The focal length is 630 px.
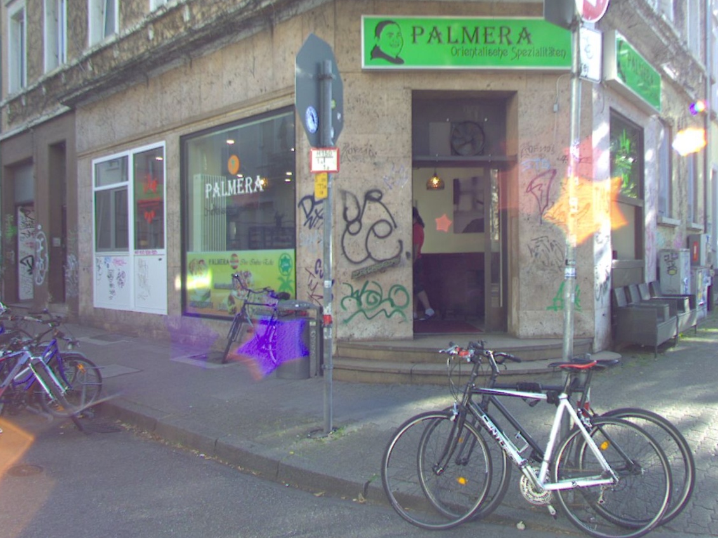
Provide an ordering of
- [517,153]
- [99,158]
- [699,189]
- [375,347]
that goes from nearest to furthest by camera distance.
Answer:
[375,347]
[517,153]
[99,158]
[699,189]

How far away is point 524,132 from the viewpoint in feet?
24.6

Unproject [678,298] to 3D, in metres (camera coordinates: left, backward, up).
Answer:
(-4.67, -9.31, -0.42)

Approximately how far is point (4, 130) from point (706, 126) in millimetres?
17117

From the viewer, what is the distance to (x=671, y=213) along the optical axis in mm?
11709

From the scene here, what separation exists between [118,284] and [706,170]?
12.8m

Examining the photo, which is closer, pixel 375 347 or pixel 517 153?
pixel 375 347

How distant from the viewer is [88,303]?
12.3m

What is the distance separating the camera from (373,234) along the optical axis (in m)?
7.38

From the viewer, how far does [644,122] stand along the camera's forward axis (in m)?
9.46

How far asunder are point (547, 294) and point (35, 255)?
12.1 metres

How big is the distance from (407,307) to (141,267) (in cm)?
546

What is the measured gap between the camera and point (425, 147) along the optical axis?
25.8 ft

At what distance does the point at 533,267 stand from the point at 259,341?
3478mm

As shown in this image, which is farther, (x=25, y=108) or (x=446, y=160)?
(x=25, y=108)

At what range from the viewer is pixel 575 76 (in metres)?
3.77

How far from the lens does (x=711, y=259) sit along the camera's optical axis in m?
12.7

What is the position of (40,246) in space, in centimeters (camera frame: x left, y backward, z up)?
(857, -1690, 57)

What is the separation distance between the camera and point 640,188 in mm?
9572

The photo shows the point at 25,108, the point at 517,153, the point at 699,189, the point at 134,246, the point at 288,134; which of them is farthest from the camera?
the point at 25,108

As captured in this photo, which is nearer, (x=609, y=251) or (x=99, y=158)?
(x=609, y=251)

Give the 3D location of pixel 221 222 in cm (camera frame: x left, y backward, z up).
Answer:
(222, -1011, 72)

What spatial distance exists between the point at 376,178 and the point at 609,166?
3.04 metres
